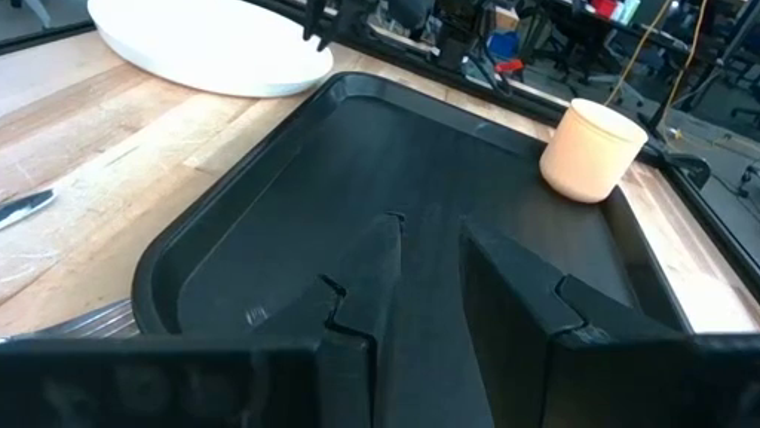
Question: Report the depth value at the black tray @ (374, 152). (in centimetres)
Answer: About 46.3 centimetres.

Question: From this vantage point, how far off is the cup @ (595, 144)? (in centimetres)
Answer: It's roughly 49.4 centimetres from the lens.

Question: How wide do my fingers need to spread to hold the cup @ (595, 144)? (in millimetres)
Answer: About 81 millimetres across.

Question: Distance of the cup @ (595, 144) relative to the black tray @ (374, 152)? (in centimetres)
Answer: 22.8 centimetres or so.

